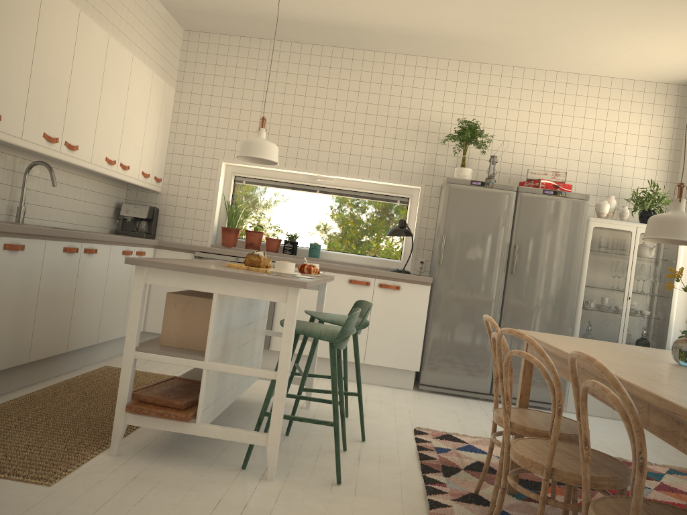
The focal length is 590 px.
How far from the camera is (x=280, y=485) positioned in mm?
2508

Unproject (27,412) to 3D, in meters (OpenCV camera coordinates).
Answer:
(-1.58, 0.79, 2.97)

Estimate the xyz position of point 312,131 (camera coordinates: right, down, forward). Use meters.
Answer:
(-0.28, -1.11, 5.43)

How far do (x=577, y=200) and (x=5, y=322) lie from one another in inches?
160

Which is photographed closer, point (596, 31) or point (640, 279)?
point (596, 31)

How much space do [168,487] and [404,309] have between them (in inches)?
109

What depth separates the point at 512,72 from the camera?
5.32 m

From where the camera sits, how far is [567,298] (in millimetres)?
4743

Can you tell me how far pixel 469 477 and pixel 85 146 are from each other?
126 inches

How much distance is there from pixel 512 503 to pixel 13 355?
2.63 m

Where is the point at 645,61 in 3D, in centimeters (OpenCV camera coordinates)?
(245, -155, 482)

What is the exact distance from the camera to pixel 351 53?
5421mm

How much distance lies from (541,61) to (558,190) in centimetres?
116

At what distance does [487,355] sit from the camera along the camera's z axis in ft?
15.7

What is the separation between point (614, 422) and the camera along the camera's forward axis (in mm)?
4645

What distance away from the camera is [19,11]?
3195 millimetres

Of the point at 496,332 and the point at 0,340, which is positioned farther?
the point at 0,340

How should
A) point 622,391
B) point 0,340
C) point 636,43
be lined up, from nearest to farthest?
1. point 622,391
2. point 0,340
3. point 636,43

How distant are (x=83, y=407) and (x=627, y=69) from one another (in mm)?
4848

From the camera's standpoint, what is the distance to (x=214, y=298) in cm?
257

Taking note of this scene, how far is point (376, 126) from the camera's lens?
539 centimetres

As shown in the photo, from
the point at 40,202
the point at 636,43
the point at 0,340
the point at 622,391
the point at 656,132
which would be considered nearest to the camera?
the point at 622,391

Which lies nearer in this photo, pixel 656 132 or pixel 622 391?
pixel 622 391
